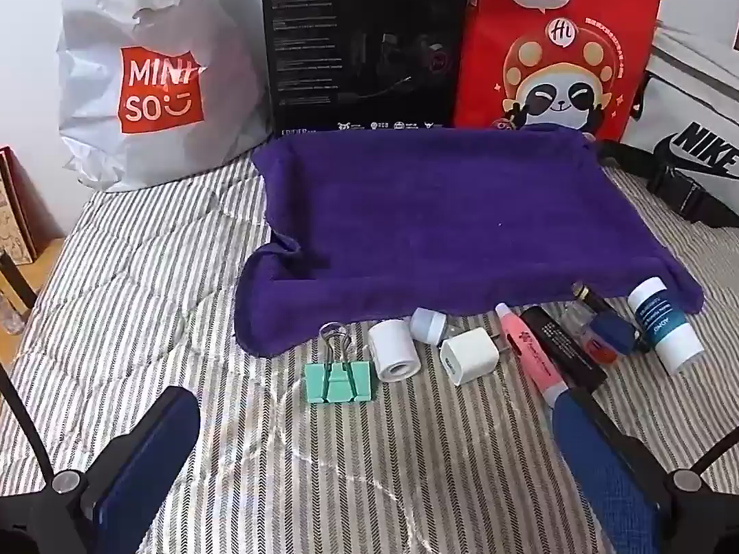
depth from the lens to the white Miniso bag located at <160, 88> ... 32.2 centimeters
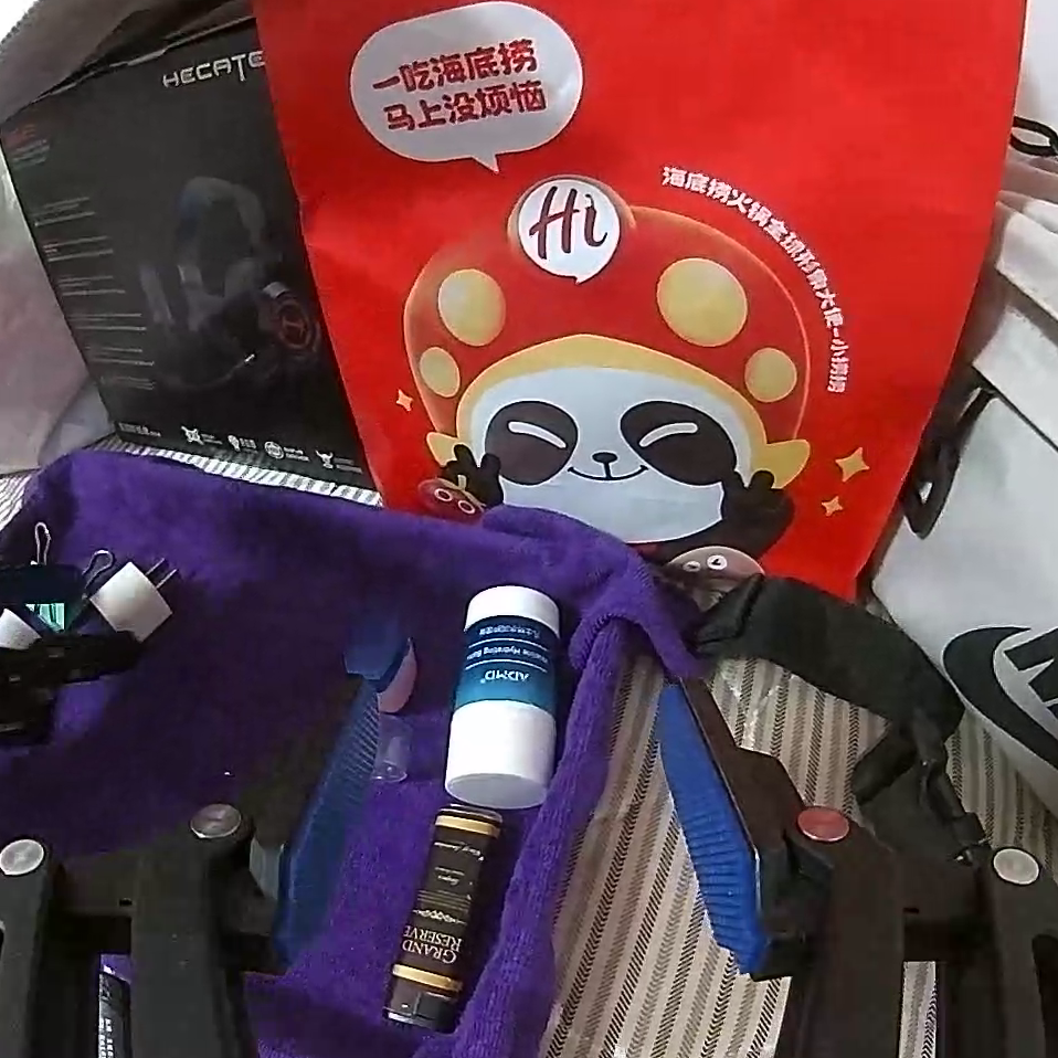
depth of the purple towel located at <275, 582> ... 30.0 centimeters
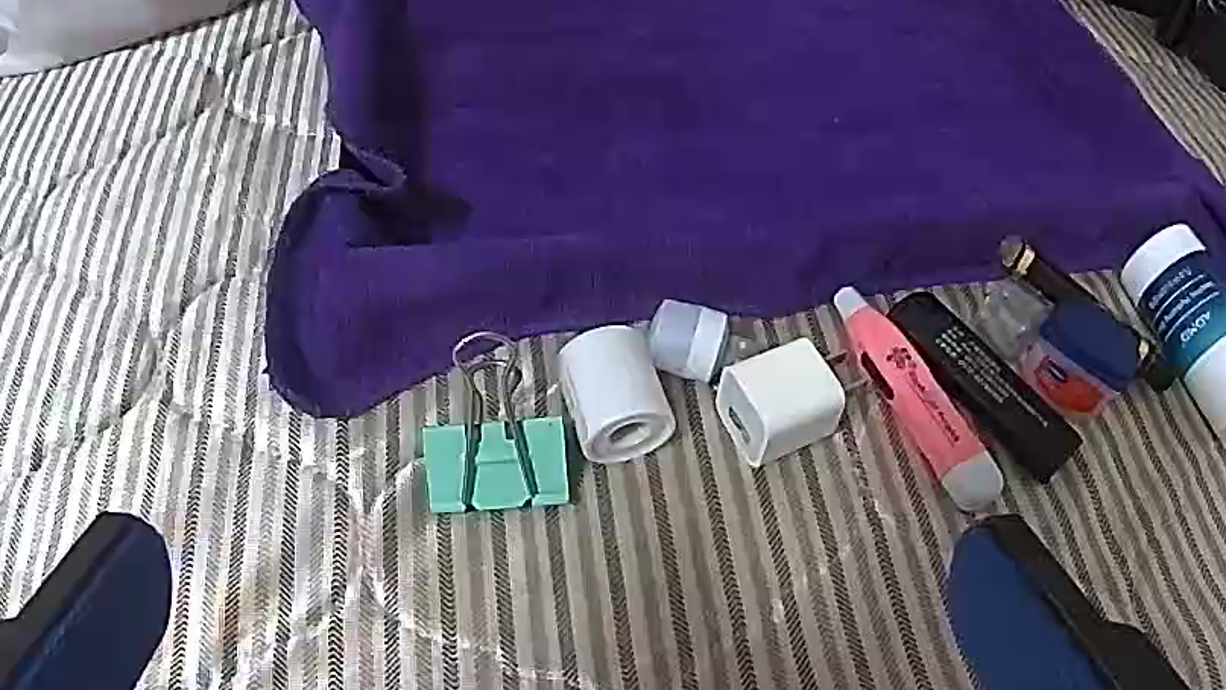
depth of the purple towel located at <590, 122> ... 37.6 centimeters
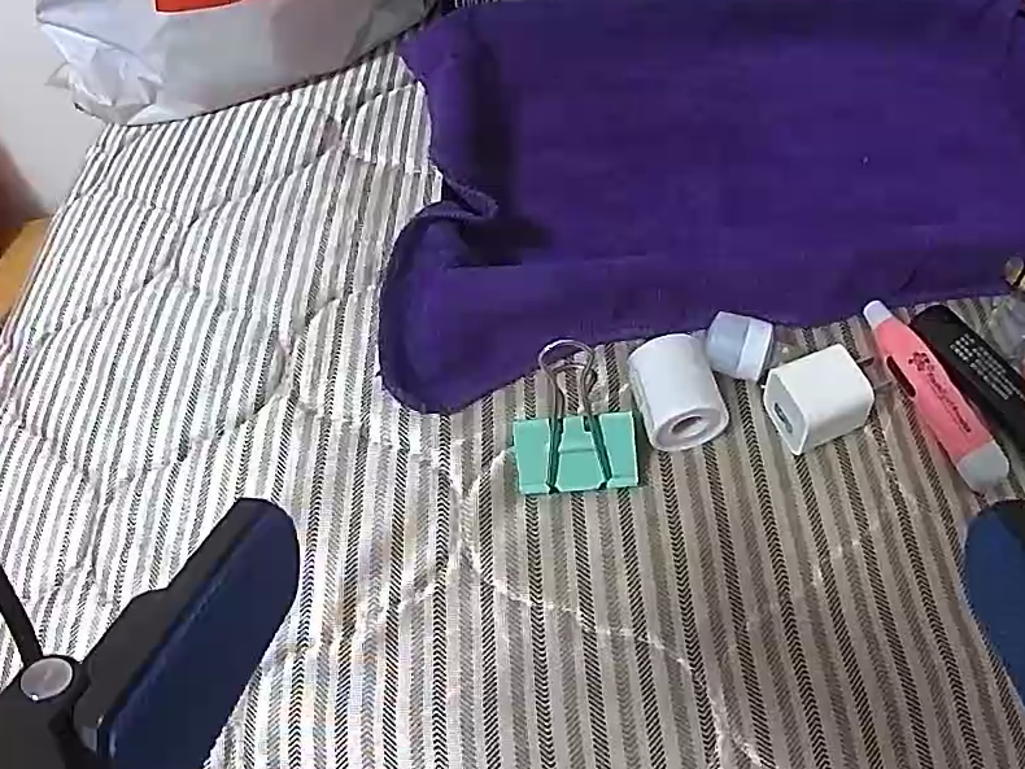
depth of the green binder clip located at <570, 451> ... 26.7 centimeters
